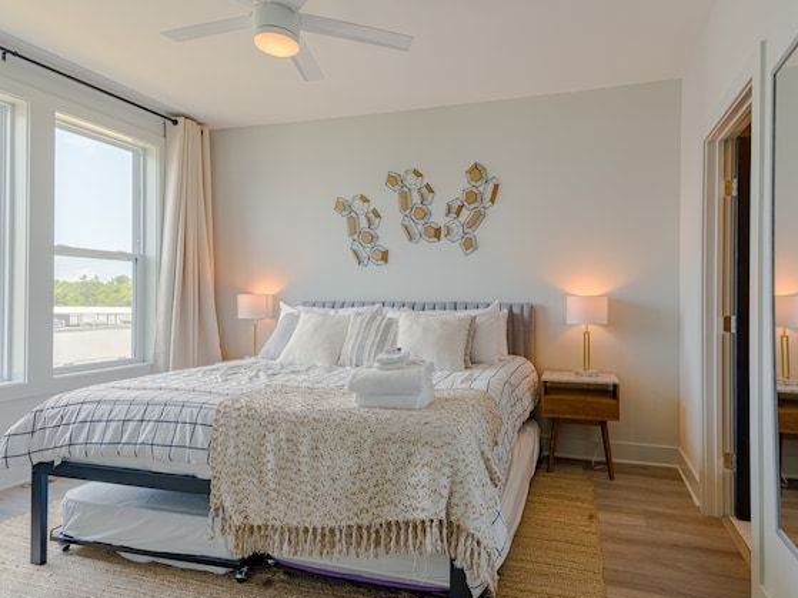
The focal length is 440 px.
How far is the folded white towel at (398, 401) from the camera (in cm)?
179.2
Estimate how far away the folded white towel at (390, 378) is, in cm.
179.1
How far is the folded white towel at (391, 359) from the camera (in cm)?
189.7
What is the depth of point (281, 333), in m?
3.403
